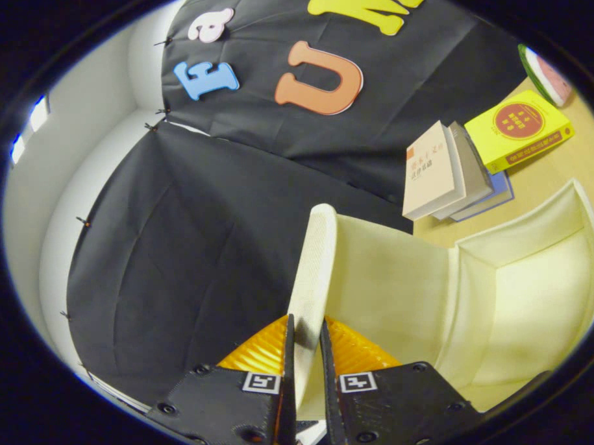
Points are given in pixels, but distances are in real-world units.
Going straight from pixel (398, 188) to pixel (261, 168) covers 25.9 inches.
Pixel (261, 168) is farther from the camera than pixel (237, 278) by 6.1 inches.
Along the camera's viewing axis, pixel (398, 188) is 34.5 inches out.
